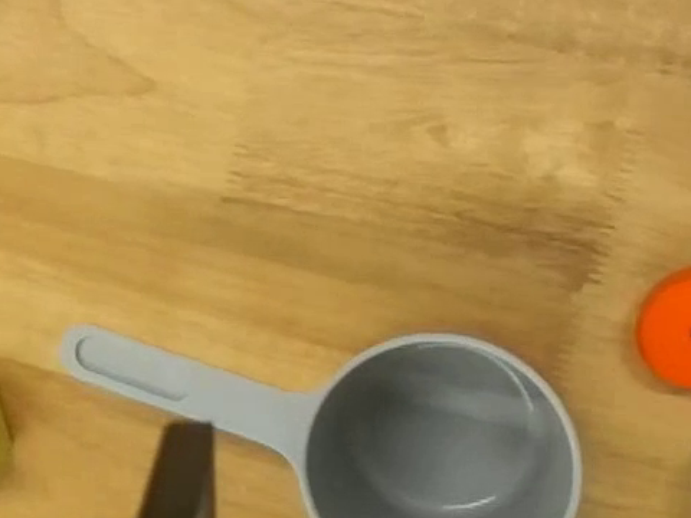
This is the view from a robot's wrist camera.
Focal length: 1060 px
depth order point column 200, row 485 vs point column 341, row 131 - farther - Point column 341, row 131
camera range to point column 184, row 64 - 379 millimeters
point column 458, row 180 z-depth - 370 millimeters
